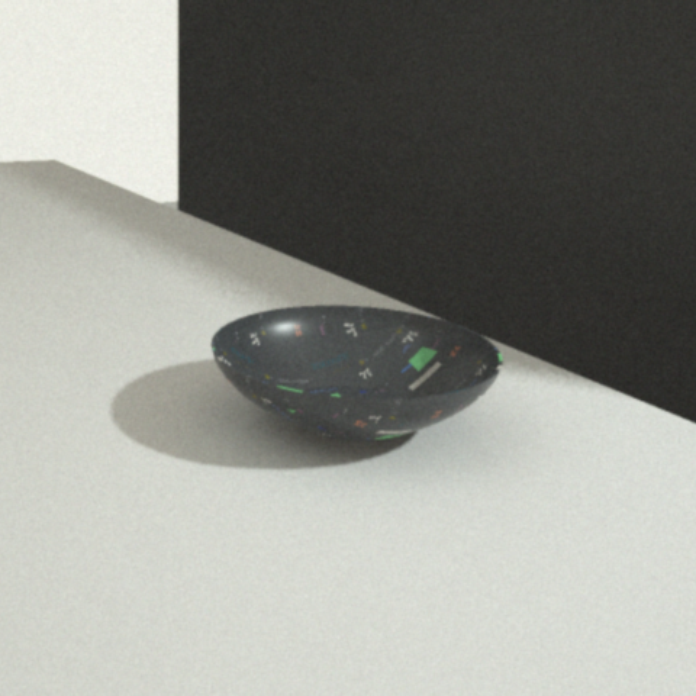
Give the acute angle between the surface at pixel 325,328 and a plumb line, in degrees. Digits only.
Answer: 37
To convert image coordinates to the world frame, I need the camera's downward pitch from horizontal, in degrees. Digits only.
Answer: 19
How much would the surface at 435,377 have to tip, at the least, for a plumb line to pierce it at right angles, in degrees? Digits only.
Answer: 36
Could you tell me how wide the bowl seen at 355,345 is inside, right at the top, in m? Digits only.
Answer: 0.200
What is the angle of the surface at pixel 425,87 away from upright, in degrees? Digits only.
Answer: 0
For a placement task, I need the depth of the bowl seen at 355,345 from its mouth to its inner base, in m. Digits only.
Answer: 0.050
